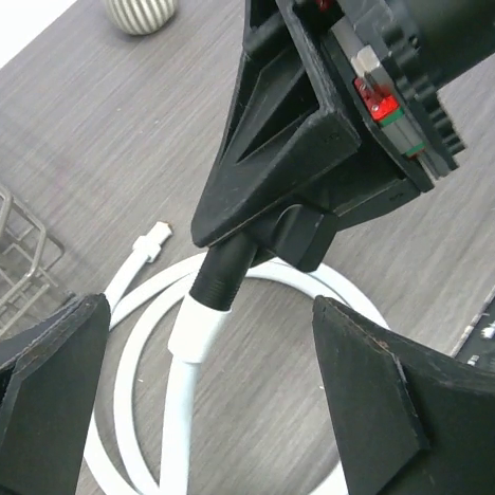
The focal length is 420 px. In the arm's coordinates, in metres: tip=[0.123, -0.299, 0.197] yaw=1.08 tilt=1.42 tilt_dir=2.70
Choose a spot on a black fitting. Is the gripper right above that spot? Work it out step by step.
Black fitting: pixel (226, 263)
Going straight down, the gripper lands at: (276, 404)
Gap right in the picture ≈ 0.002 m
Gap up in the picture ≈ 0.025 m
Picture right, in the arm's axes = (cos(yaw), sin(yaw)) = (cos(1.08), sin(1.08)) = (0.471, 0.882)
Picture up, in the arm's axes = (-sin(yaw), cos(yaw)) = (-0.882, 0.471)
Move = gap right × picture right + gap up × picture up = 0.002 × (0.471, 0.882) + 0.025 × (-0.882, 0.471) = (-0.021, 0.014) m
Target = tip + move = (0.123, -0.299) + (-0.021, 0.014) = (0.102, -0.285) m
Length of the move = √((-0.021)² + 0.014²) = 0.025 m
Lined up (within 0.02 m)? 0.025 ≥ 0.02, so no
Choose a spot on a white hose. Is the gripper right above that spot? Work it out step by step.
White hose: pixel (172, 282)
Going straight down, the gripper lands at: (276, 404)
Gap right in the picture ≈ -0.082 m
Gap up in the picture ≈ 0.105 m
Picture right, in the arm's axes = (cos(yaw), sin(yaw)) = (cos(1.08), sin(1.08)) = (0.471, 0.882)
Picture up, in the arm's axes = (-sin(yaw), cos(yaw)) = (-0.882, 0.471)
Move = gap right × picture right + gap up × picture up = -0.082 × (0.471, 0.882) + 0.105 × (-0.882, 0.471) = (-0.131, -0.023) m
Target = tip + move = (0.123, -0.299) + (-0.131, -0.023) = (-0.008, -0.322) m
Length of the move = √((-0.131)² + (-0.023)²) = 0.133 m
Lined up (within 0.02 m)? 0.133 ≥ 0.02, so no
